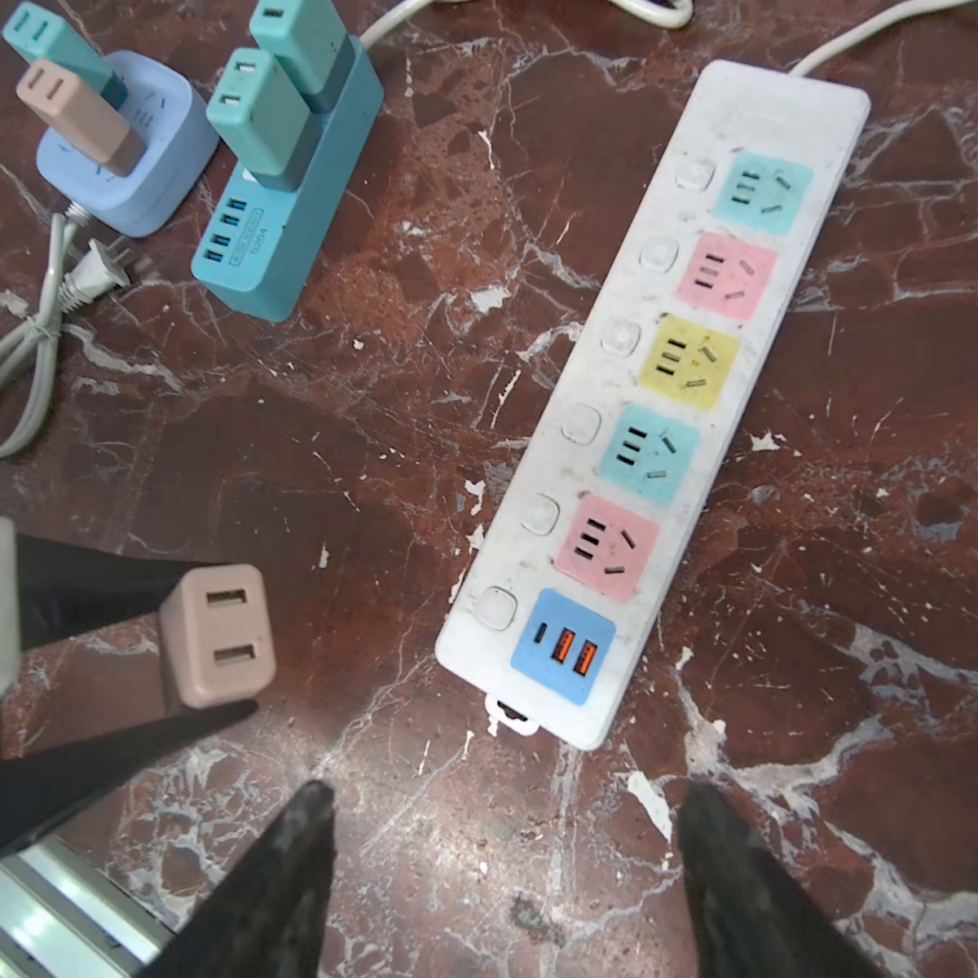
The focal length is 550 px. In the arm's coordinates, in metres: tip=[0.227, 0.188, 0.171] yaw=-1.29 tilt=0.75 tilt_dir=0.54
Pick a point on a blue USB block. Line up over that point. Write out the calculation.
Blue USB block: at (562, 645)
Going straight down, the gripper lands at: (568, 713)
Offset right in the picture ≈ -0.002 m
Offset up in the picture ≈ 0.026 m
Picture right, in the arm's axes = (cos(yaw), sin(yaw)) = (cos(-1.29), sin(-1.29)) = (0.277, -0.961)
Picture up, in the arm's axes = (-sin(yaw), cos(yaw)) = (0.961, 0.277)
Move = offset right · picture right + offset up · picture up = -0.002 · (0.277, -0.961) + 0.026 · (0.961, 0.277) = (0.024, 0.009) m
Target = tip + move = (0.227, 0.188) + (0.024, 0.009) = (0.251, 0.197) m
Length of the move = √(0.024² + 0.009²) = 0.026 m
Lined up already (within 0.02 m)? 0.026 ≥ 0.02, so no
